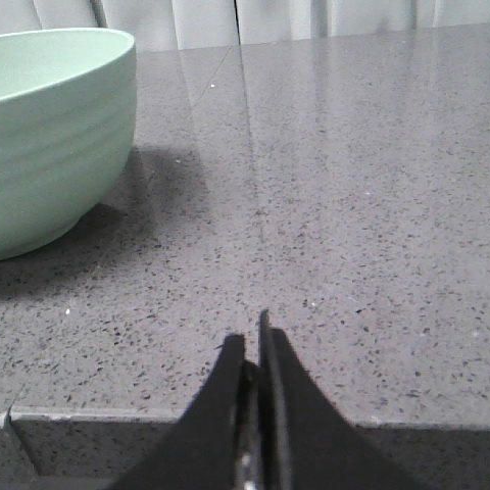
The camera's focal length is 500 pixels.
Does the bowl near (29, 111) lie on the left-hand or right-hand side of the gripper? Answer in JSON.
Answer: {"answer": "left"}
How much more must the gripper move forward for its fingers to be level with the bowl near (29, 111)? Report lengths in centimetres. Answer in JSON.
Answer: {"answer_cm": 11.4}
